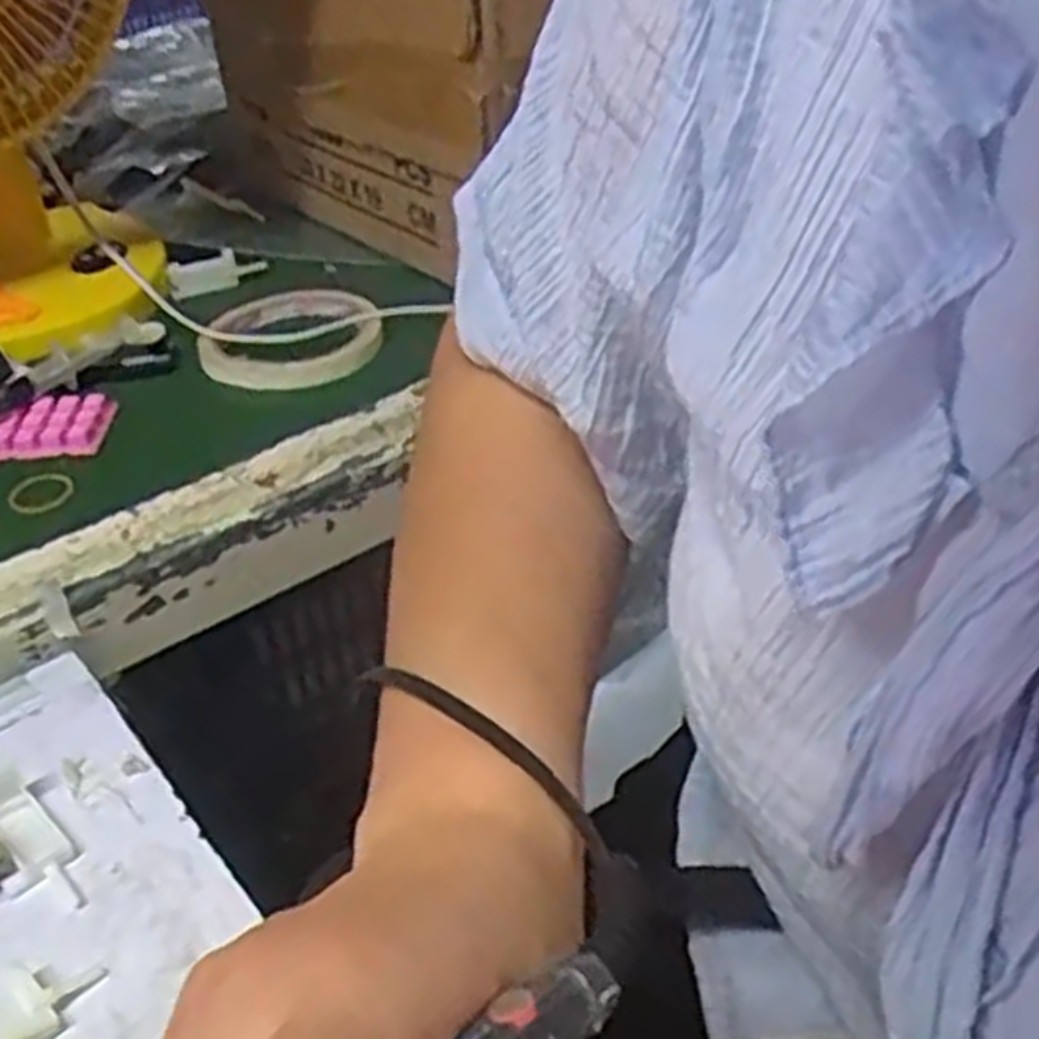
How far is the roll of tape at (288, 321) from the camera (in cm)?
66.3
